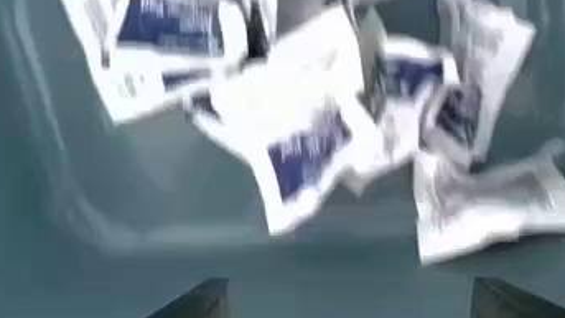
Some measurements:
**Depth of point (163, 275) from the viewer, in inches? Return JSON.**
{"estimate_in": 7.5}

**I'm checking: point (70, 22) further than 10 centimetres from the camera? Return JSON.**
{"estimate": true}

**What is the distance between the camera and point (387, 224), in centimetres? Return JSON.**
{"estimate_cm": 18.3}

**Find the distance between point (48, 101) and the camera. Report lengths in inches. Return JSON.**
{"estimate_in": 7.3}

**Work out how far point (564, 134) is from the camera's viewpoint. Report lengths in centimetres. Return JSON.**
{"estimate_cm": 16.5}

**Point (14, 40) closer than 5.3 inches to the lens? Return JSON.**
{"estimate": false}

